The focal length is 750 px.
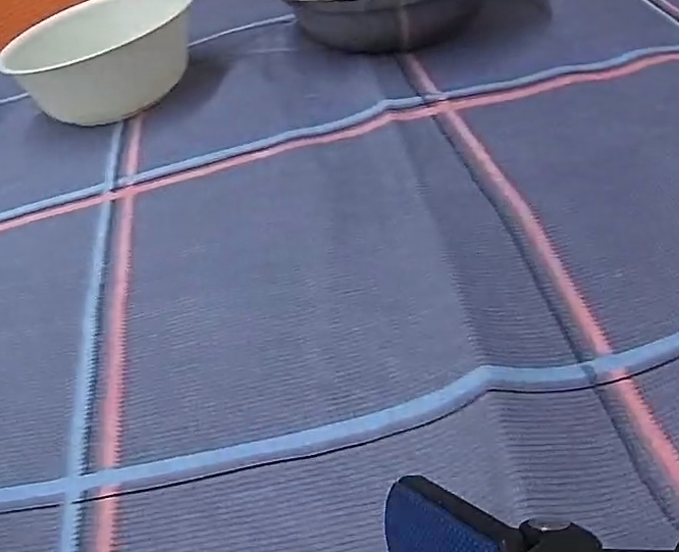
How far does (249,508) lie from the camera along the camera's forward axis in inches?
7.33

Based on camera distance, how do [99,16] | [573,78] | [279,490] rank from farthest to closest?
[99,16]
[573,78]
[279,490]

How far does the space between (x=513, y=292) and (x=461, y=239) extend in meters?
0.03

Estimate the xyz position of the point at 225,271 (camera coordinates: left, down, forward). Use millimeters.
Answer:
(40, -1, 266)

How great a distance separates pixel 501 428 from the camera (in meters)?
0.19

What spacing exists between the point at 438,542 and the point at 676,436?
3.65 inches

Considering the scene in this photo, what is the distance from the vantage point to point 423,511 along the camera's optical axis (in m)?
0.12

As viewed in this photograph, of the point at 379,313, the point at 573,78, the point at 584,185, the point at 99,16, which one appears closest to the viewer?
the point at 379,313

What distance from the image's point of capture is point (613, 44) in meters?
0.35

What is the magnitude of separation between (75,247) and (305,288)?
0.355 ft

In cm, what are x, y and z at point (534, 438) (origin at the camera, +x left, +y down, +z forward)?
(-5.1, 4.0, 18.6)

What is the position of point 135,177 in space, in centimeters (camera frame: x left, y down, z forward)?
(9.3, -4.6, 33.7)

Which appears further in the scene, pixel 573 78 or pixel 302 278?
pixel 573 78

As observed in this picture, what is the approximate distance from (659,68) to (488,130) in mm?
99

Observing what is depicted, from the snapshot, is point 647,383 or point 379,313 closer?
point 647,383

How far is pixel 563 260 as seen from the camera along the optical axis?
0.24 metres

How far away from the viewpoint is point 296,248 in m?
0.27

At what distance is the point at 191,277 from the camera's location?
0.881 feet

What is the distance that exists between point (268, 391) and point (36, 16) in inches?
33.65

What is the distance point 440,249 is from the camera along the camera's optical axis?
0.26 metres

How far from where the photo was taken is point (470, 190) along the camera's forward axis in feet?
0.92

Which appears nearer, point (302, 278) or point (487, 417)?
point (487, 417)

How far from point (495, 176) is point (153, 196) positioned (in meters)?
0.14
